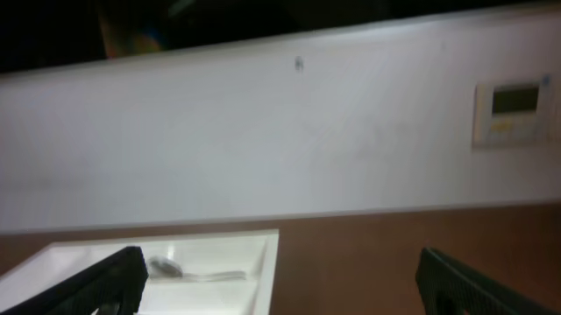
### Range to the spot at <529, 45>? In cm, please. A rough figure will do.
Close to 53 cm.

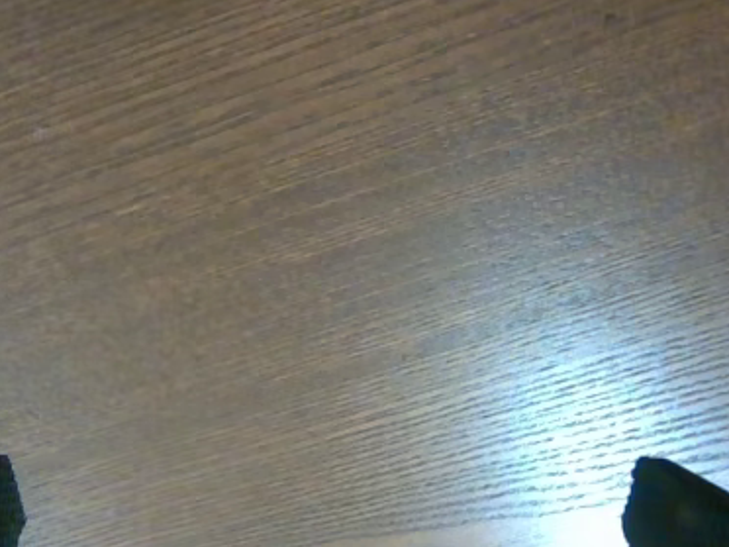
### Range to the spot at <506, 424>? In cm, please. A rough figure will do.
Close to 24 cm.

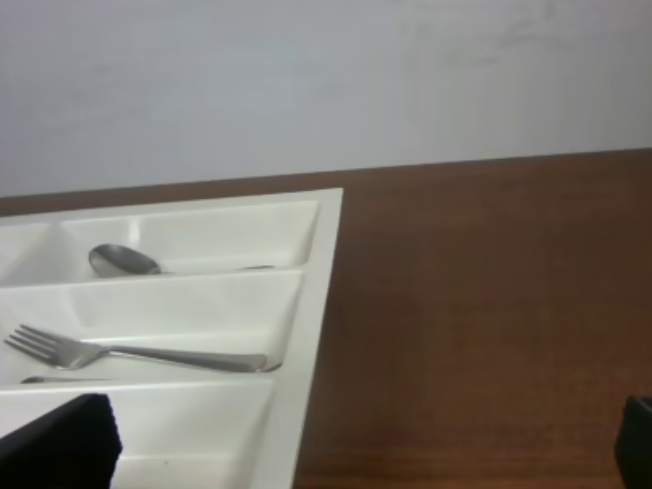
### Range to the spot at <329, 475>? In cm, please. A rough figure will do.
Close to 28 cm.

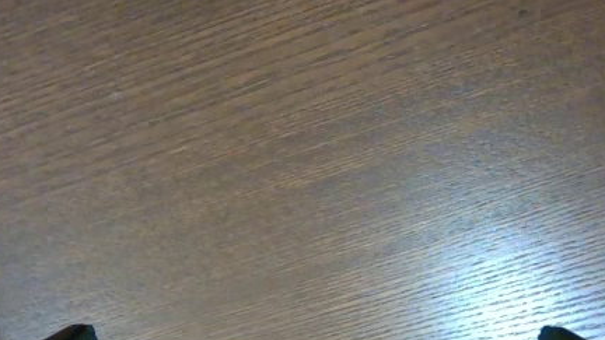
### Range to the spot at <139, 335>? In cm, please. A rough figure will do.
Close to 24 cm.

